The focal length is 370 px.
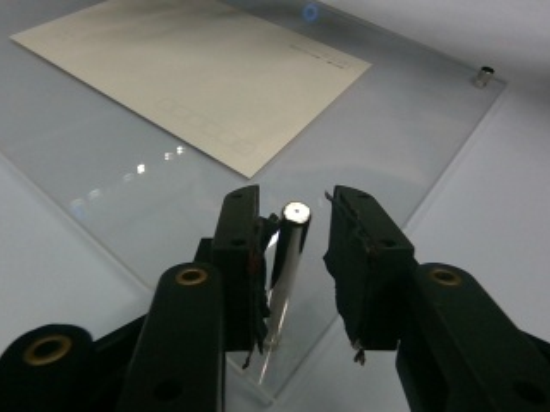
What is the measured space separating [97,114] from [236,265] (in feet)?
0.682

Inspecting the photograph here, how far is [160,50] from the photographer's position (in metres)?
0.291

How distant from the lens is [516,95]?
0.302 metres

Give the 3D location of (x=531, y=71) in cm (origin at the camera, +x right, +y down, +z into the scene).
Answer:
(22.2, -11.7, 32.9)

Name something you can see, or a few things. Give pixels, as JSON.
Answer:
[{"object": "short metal post", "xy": [286, 265]}]

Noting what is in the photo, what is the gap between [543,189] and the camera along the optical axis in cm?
23.3

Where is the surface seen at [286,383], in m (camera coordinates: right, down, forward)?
(0.004, 0.070, 0.147)

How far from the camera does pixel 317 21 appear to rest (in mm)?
351

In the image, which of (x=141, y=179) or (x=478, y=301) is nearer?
(x=478, y=301)

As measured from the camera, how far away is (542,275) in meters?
0.191

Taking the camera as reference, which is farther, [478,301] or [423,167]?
[423,167]

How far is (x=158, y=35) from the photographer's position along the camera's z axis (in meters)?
0.306

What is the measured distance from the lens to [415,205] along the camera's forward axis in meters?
0.215

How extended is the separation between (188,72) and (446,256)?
21.4 cm

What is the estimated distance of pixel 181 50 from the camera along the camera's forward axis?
0.295 m

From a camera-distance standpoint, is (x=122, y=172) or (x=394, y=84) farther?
(x=394, y=84)

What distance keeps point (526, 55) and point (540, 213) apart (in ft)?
0.673

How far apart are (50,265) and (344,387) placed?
0.466 ft
